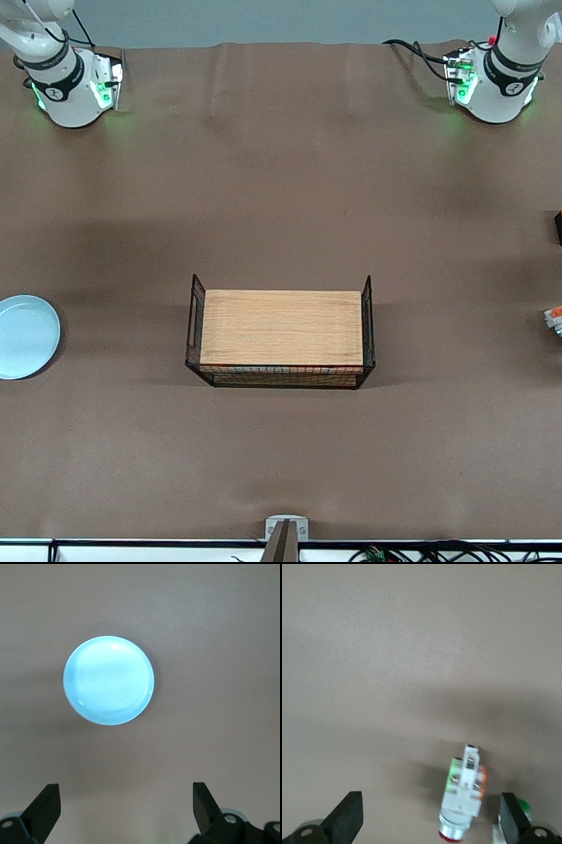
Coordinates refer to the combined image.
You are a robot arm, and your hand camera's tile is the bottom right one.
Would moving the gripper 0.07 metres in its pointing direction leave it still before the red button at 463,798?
No

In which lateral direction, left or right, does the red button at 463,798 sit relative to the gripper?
Right

